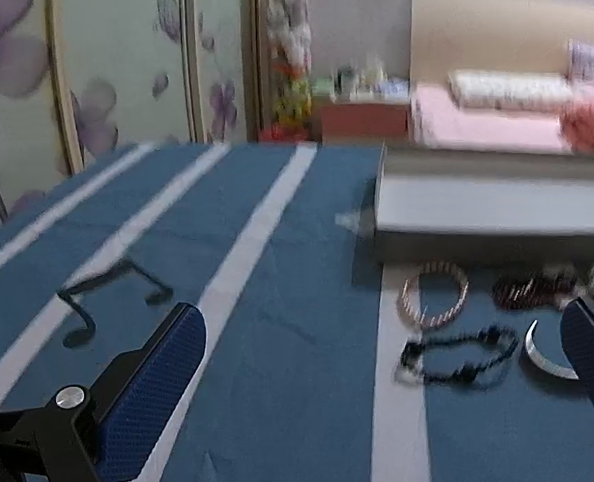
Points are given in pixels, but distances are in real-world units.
The point at (86, 76) to the point at (141, 325), how far? Tell me briefly. Roughly 991 mm in a straight line.
Which would the camera see as farther away: the point at (132, 114) or the point at (33, 311)? Answer in a sentence. The point at (132, 114) sits farther back.
How far is it from the point at (33, 311) over to the point at (448, 142)? Tell me briefly. Best guess: 1432 mm.
Camera distance of the point at (141, 325)? Tell me briefly. Estimated at 280 mm.
Is the point at (86, 76) at a shallower depth than the point at (448, 142)? Return a boolean. true
Measure the point at (155, 263) to the point at (132, 114), straight line. Tell me briefly. 1086 mm
depth from camera for the point at (451, 207)
Tell me briefly. 398 mm or so.
Give me the depth of the point at (155, 263). Tell me briefly. 345 mm or so.
